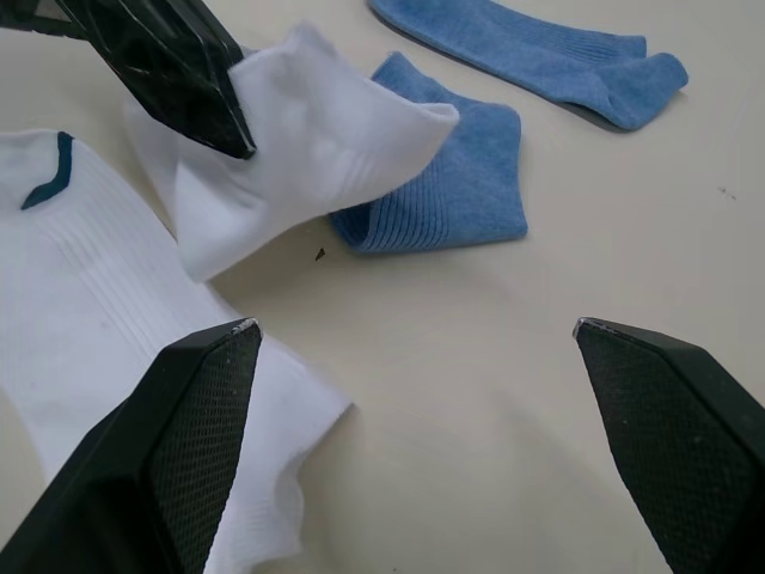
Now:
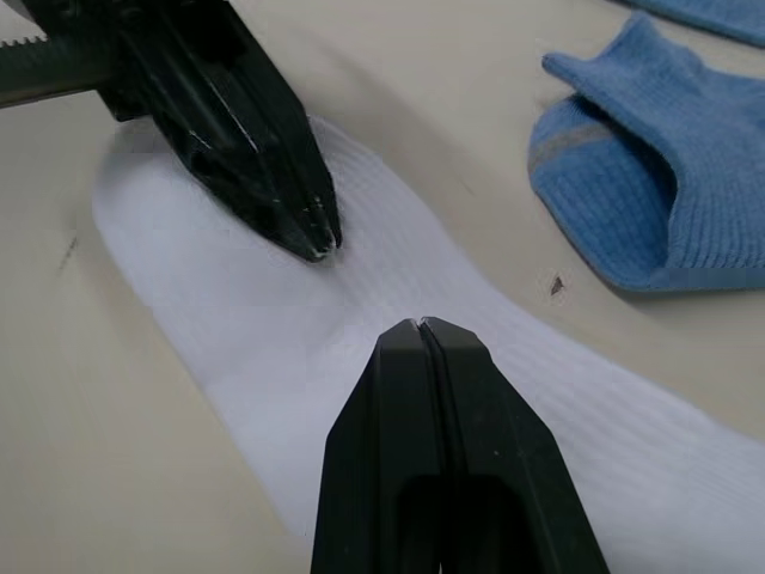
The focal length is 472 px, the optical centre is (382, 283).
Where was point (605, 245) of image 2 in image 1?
[349, 224]
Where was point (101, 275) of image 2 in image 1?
out of view
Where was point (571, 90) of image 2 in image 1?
hidden
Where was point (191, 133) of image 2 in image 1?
moved
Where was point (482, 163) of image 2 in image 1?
hidden
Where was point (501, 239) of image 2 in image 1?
hidden
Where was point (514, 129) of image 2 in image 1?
hidden
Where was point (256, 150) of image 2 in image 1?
moved
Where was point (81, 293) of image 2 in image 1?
out of view
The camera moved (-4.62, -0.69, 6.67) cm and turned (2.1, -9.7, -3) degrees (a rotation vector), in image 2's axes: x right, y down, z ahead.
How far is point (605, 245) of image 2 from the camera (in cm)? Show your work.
In image 1: (349, 224)
Lens distortion: small
With the camera's turn undone = (349, 224) rotated by (-2.1, 9.7, 3) degrees = (432, 242)
Parallax in x = 432 - 605 = -173 px
Pixels from centre = 432 - 382 = 50 px
Depth = (focal length * move right - pixels from centre * move ahead) / parallax = (472 * (-4.62) - 50 * 6.67) / (-173) = (-2180.64 - 333.5) / (-173) = -2514.14 / (-173) = 14.5 cm
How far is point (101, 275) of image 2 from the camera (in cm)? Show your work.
In image 1: out of view, so can't triangulate
Estimated depth: about 14.3 cm
